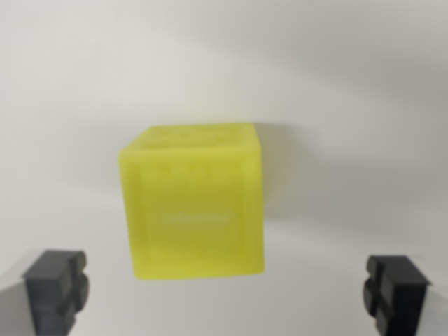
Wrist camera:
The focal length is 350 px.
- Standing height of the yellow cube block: 2.1 inches
